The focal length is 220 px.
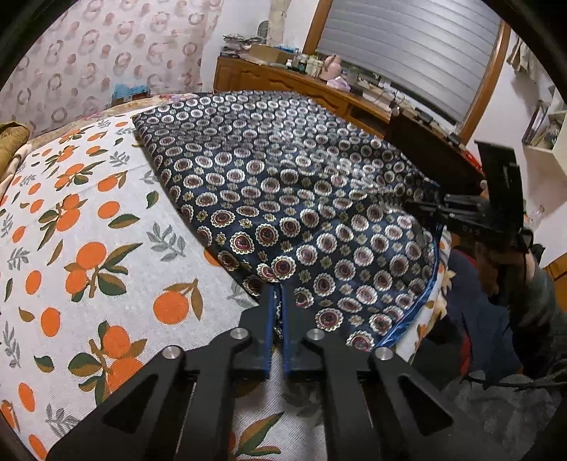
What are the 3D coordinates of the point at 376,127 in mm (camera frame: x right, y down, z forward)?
(530, -600, 991)

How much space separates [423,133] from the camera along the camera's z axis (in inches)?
21.48

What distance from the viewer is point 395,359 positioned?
6.0 centimetres

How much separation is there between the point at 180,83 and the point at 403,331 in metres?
2.128

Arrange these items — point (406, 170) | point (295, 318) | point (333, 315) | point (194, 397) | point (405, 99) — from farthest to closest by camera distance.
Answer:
point (405, 99)
point (406, 170)
point (333, 315)
point (295, 318)
point (194, 397)

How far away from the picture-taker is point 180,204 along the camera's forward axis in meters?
0.148

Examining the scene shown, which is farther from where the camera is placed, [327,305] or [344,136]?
[344,136]

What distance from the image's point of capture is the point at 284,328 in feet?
0.283

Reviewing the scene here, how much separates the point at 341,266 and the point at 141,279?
0.128m

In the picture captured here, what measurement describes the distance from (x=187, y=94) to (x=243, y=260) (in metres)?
1.425

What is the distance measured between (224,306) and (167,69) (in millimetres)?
2030

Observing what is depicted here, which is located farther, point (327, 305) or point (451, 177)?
point (451, 177)

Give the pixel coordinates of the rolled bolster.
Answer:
(11, 137)

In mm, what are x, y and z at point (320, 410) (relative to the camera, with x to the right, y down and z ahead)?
(23, 94, 92)

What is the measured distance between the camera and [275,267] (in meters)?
0.129

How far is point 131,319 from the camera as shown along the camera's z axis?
0.095m

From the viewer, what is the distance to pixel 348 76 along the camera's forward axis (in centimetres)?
114.7

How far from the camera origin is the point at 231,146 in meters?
0.191

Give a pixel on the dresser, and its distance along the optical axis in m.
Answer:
[284, 76], 1.190 m
